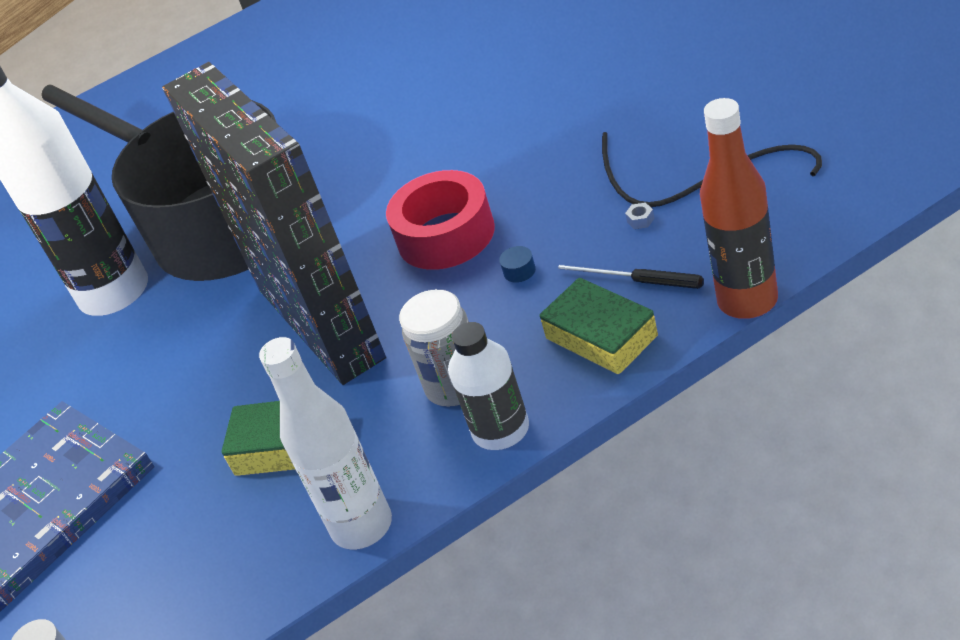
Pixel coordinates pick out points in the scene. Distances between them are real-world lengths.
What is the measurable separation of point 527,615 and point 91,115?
110.6 centimetres

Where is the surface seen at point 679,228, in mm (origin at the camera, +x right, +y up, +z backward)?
(212, 97, -1429)

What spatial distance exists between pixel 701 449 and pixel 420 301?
1.240 meters

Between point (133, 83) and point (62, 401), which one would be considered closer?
point (62, 401)

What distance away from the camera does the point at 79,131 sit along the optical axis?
1.865 meters

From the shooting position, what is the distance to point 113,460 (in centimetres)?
134.8

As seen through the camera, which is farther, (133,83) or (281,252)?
(133,83)

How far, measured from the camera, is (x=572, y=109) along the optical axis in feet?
5.340

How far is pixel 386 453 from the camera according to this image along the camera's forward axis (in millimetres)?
1298

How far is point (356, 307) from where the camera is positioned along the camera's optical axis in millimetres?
1336

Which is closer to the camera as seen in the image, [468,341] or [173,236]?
[468,341]

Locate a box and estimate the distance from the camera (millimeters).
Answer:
(276,219), 1231 millimeters

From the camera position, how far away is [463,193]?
4.933 ft

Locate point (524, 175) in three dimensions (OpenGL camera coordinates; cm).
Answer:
(5.1, 16.7, -155.7)

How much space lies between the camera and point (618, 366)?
50.83 inches

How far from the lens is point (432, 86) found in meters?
1.736

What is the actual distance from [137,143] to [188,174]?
0.285ft

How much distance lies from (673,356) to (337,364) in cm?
33.6

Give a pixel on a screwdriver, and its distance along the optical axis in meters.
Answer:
[650, 276], 1.368 meters
